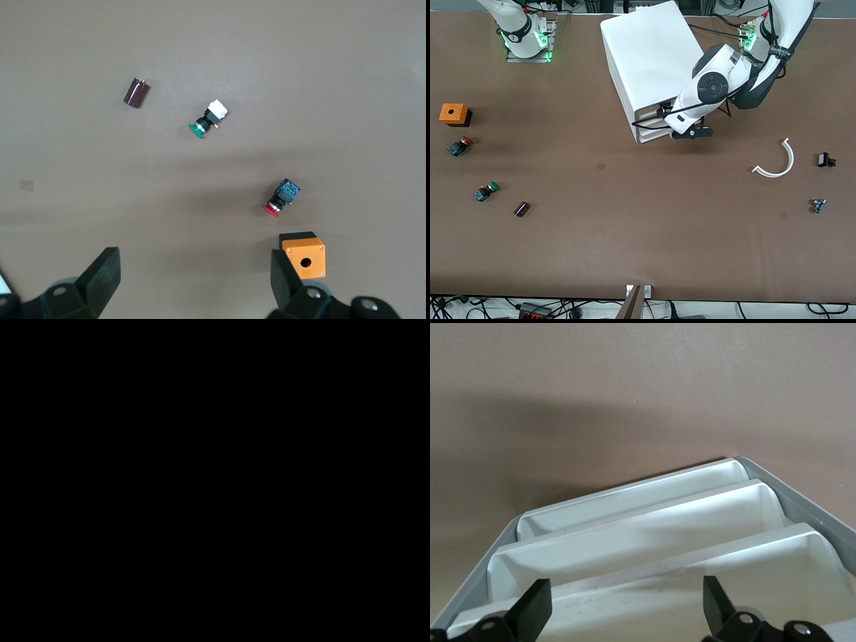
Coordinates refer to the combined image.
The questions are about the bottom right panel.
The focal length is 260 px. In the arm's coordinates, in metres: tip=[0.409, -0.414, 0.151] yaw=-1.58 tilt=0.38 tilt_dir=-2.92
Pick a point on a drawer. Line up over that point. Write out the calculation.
Drawer: pixel (649, 583)
Going straight down, the gripper lands at: (628, 578)
Error right in the picture ≈ 0.013 m
Error up in the picture ≈ -0.003 m
Picture right, in the arm's axes = (cos(yaw), sin(yaw)) = (cos(-1.58), sin(-1.58)) = (-0.009, -1.000)
Picture up, in the arm's axes = (-sin(yaw), cos(yaw)) = (1.000, -0.009)
Move = error right · picture right + error up · picture up = 0.013 · (-0.009, -1.000) + (-0.003) · (1.000, -0.009) = (-0.003, -0.013) m
Goal = tip + move = (0.409, -0.414) + (-0.003, -0.013) = (0.406, -0.427) m
Length of the move = √((-0.003)² + (-0.013)²) = 0.013 m
Already lined up (within 0.02 m)? 0.013 < 0.02, so yes
